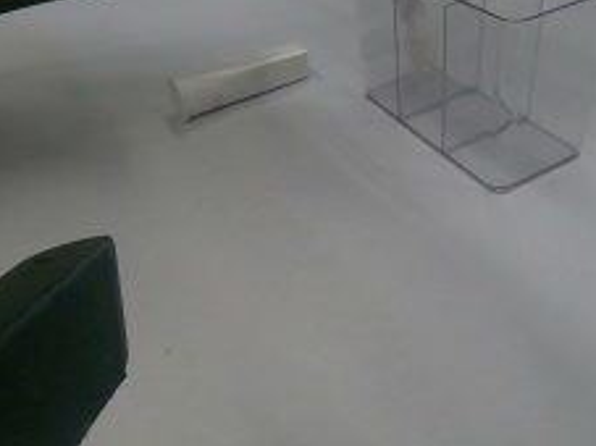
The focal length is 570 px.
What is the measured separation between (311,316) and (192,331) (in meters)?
0.05

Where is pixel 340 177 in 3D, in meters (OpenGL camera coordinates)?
(0.022, 0.024, -0.297)

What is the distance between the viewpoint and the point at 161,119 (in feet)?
1.20

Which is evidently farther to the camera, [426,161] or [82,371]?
[426,161]

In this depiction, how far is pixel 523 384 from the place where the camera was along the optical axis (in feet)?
0.64

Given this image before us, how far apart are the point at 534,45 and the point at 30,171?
275 millimetres

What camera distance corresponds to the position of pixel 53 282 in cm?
7.5

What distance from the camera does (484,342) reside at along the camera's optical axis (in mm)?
209

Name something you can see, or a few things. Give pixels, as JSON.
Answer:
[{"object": "clear organizer", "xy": [492, 48]}]

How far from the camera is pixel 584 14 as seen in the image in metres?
0.23

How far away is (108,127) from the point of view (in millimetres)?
365

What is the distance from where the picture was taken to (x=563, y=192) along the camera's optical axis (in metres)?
0.27

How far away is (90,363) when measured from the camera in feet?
0.26

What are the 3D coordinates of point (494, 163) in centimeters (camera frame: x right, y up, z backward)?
(9.3, 2.8, -26.3)

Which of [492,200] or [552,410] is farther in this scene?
[492,200]

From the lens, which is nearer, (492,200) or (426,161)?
(492,200)

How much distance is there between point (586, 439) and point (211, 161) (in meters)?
0.23
